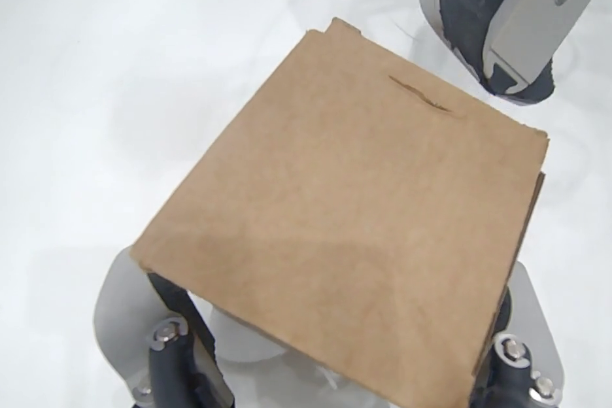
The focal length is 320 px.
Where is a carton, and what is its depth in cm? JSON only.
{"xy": [351, 225], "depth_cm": 8.7}
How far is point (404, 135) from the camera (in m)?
0.099
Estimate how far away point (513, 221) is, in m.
0.097
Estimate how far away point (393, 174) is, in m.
0.094
